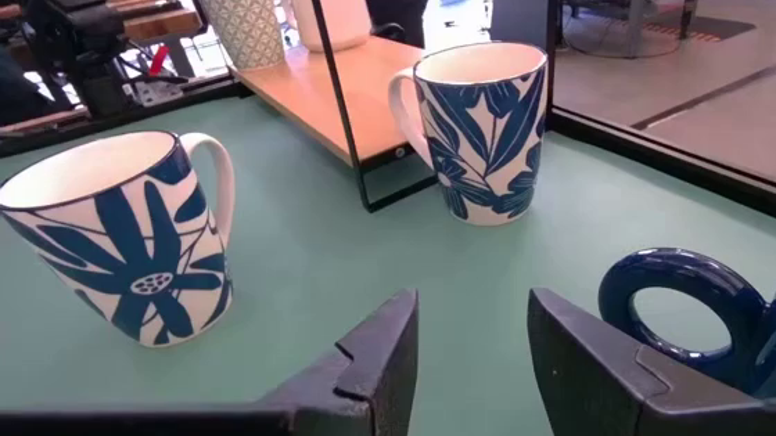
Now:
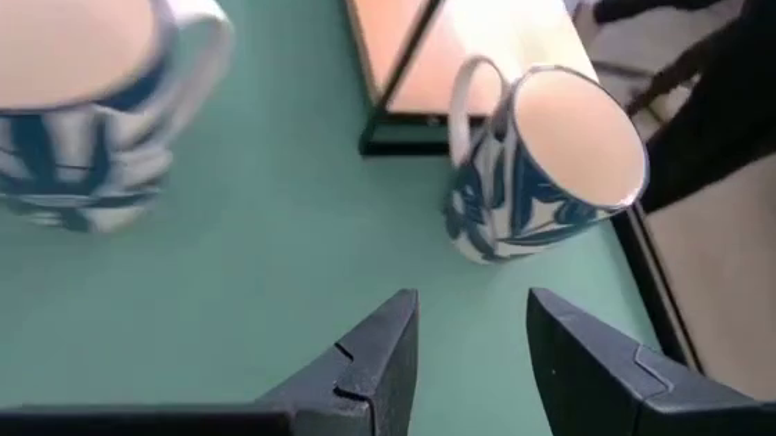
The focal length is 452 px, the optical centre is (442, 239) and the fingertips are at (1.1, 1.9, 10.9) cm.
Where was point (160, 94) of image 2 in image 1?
[186, 176]
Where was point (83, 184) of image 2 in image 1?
[162, 259]
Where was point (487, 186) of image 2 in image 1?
[442, 139]
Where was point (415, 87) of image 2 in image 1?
[368, 133]
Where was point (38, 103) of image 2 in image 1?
[112, 185]
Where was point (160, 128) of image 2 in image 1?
[202, 207]
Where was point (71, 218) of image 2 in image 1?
[169, 312]
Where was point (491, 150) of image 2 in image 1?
[425, 111]
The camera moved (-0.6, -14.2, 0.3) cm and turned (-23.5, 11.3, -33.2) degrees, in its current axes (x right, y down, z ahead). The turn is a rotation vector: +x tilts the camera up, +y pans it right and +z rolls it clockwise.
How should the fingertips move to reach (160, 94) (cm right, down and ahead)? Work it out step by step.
Same point in image 1: (186, 176)
Lens distortion: small
Without the rotation = (186, 176) rotated by (23.5, -11.3, 33.2) degrees = (146, -293)
Shift in y = -293 - 94 = -387 px
Pixels from centre = -293 - 239 = -532 px
Depth = (focal length * move down - pixels from centre * move ahead) / shift = (452 * (-14.2) - (-532) * 0.3) / (-387) = (-6418.4 - (-159.6)) / (-387) = -6258.8 / (-387) = 16.2 cm
Right of the camera = (x - centre x) * depth / focal length = (160 - 442) * 16.2 / 452 = -10.1 cm
Down from the camera = (y - centre y) * depth / focal length = (94 - 239) * 16.2 / 452 = -5.2 cm
From the fingertips = (right, down, depth) - fingertips = (-10.1, -5.2, 16.2) - (1.1, 1.9, 10.9) = (-11.2, -7.1, 5.3) cm
Between the fingers? no
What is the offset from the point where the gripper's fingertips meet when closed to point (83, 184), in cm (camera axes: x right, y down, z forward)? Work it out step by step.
Same point in image 1: (162, 259)
Lens distortion: small
Without the rotation = (162, 259) rotated by (23.5, -11.3, 33.2) degrees = (72, -191)
Shift in y = -191 - 184 = -375 px
Pixels from centre = -191 - 239 = -430 px
Depth = (focal length * move down - pixels from centre * move ahead) / shift = (452 * (-14.2) - (-430) * 0.3) / (-375) = (-6418.4 - (-129)) / (-375) = -6289.4 / (-375) = 16.8 cm
Right of the camera ≈ -13.5 cm
Down from the camera ≈ -2.1 cm
From the fingertips = (right, down, depth) - fingertips = (-13.5, -2.1, 16.8) - (1.1, 1.9, 10.9) = (-14.6, -4.0, 5.9) cm
Between the fingers? no
